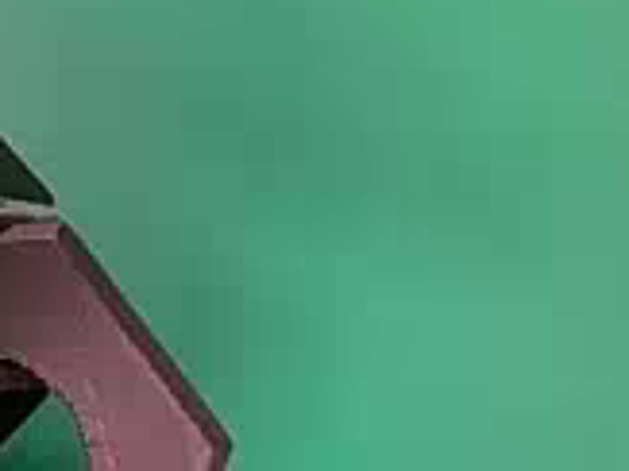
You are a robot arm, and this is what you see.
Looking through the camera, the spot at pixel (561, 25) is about 38 cm away.
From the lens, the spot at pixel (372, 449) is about 28 cm away.
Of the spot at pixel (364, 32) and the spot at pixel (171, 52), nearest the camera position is the spot at pixel (171, 52).
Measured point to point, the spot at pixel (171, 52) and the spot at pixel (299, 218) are 7 cm apart.
